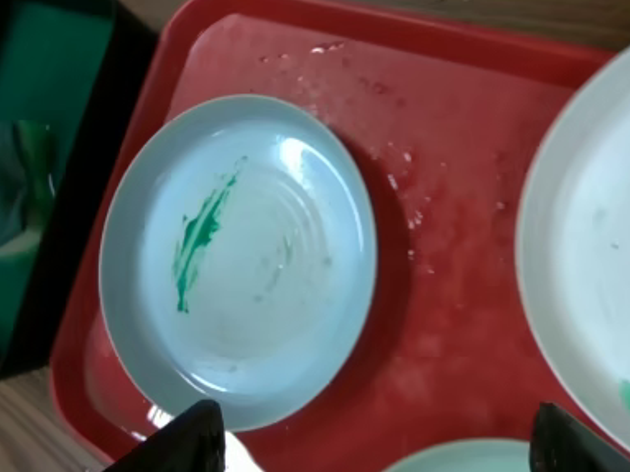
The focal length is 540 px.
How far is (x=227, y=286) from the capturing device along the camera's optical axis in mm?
318

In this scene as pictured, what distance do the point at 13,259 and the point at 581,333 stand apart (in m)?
0.39

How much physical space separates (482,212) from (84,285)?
261 mm

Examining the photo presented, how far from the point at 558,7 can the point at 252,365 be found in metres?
0.25

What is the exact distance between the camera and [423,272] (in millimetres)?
265

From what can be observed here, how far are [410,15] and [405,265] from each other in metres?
0.13

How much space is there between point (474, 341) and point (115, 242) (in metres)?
0.23

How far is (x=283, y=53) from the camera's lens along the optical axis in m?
0.32

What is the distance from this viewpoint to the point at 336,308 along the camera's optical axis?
0.28m

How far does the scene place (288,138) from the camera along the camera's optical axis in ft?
1.00

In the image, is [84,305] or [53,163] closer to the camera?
[84,305]

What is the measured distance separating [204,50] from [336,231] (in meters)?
0.16

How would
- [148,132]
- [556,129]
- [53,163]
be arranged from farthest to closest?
[53,163]
[148,132]
[556,129]

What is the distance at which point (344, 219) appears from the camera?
0.28 meters

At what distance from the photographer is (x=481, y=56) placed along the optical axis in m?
0.26

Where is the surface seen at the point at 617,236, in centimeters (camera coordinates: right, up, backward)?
(12.9, 0.0, -21.4)

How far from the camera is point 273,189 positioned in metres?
0.31

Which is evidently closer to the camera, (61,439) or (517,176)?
(517,176)

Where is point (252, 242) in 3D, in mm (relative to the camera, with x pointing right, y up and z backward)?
(-34, -4, -313)

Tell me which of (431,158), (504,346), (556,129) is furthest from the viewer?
(431,158)

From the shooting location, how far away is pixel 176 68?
1.172 ft

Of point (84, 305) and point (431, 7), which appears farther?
point (84, 305)

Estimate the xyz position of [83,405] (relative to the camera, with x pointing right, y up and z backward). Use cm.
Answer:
(-14.8, -10.9, -36.4)
